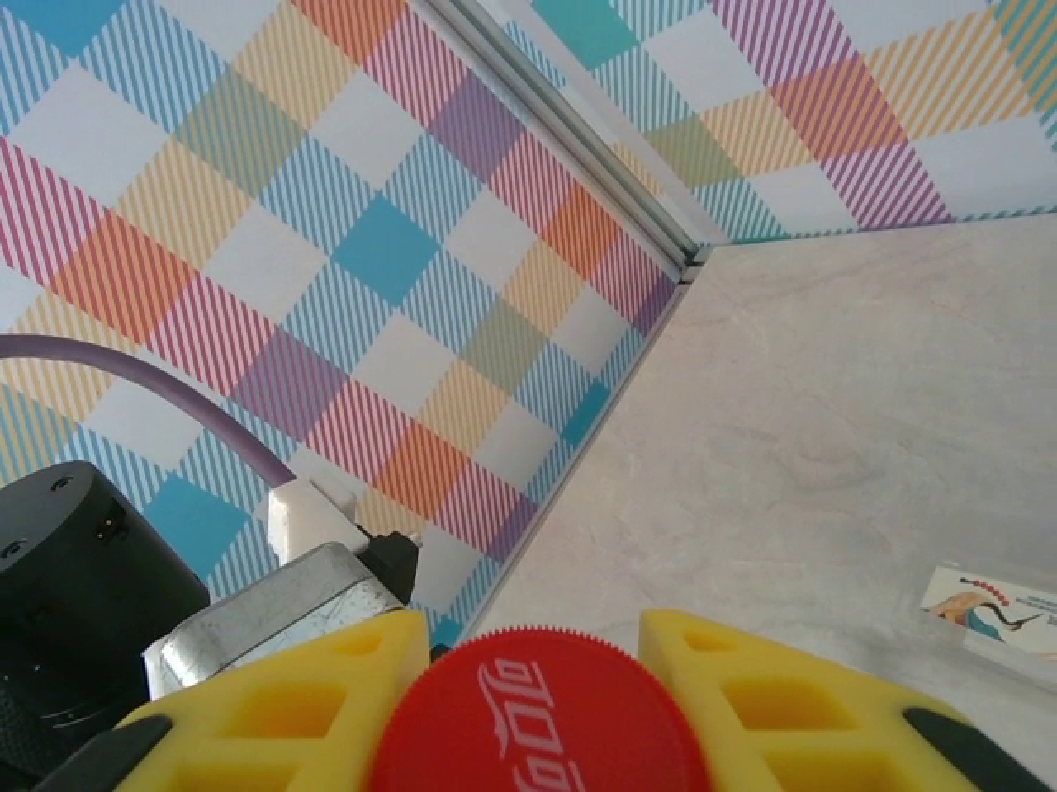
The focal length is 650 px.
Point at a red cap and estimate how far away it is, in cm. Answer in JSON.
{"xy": [537, 718], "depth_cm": 6.4}
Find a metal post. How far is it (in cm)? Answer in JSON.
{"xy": [570, 124], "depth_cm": 74.2}
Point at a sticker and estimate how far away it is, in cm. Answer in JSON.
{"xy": [991, 608], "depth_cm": 31.2}
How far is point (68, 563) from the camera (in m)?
0.17
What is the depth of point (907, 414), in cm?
47.0
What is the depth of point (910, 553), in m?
0.41
